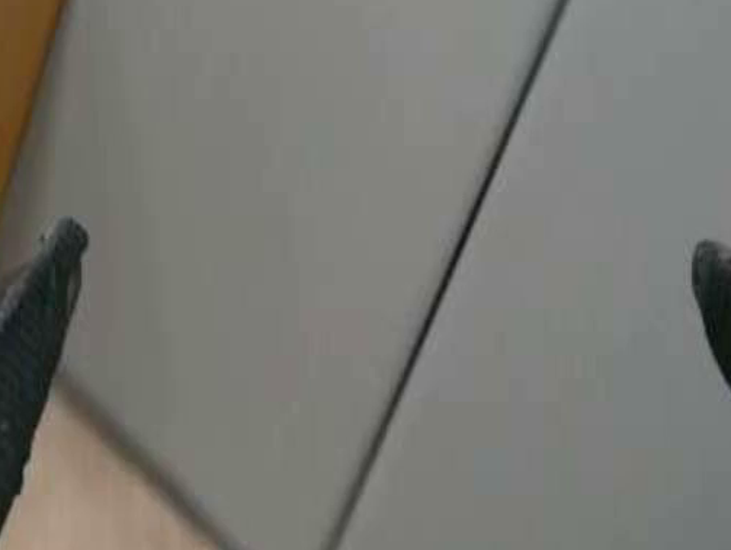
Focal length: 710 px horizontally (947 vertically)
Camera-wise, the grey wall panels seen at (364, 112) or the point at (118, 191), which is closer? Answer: the grey wall panels seen at (364, 112)
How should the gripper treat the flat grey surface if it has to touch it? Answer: Approach slowly and press only lightly, so the fingertips don't scratch or bump the smooth surface.
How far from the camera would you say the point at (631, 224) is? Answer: 67.0 centimetres
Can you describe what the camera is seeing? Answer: Most of the view is filled by smooth grey panels with a thin dark seam running diagonally between them. An orange-brown surface shows in the top left corner and a pale tan surface in the bottom left. Dark gripper fingertips reach in from the left and right edges.
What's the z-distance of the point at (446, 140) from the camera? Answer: 72.5 centimetres
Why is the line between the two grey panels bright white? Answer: It isn't white; the line between the grey panels is dark, nearly black.
